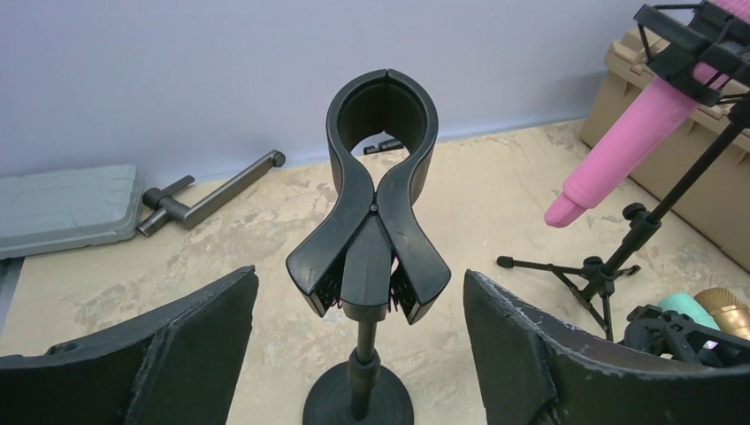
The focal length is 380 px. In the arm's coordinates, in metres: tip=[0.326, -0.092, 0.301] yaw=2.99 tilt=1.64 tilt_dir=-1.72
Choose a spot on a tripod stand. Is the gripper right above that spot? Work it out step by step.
Tripod stand: at (600, 272)
Where the gripper would land: (360, 278)
Gap right in the image ≈ 0.275 m
Gap up in the image ≈ 0.178 m
Image right, in the arm's axes = (cos(yaw), sin(yaw)) = (cos(2.99), sin(2.99)) = (-0.989, 0.151)
Image up, in the arm's axes = (-sin(yaw), cos(yaw)) = (-0.151, -0.989)
Move = gap right × image right + gap up × image up = 0.275 × (-0.989, 0.151) + 0.178 × (-0.151, -0.989) = (-0.299, -0.135) m
Target = tip + move = (0.326, -0.092) + (-0.299, -0.135) = (0.027, -0.227) m
Distance to move = √((-0.299)² + (-0.135)²) = 0.328 m
Lined up (within 0.02 m)? 0.328 ≥ 0.02, so no
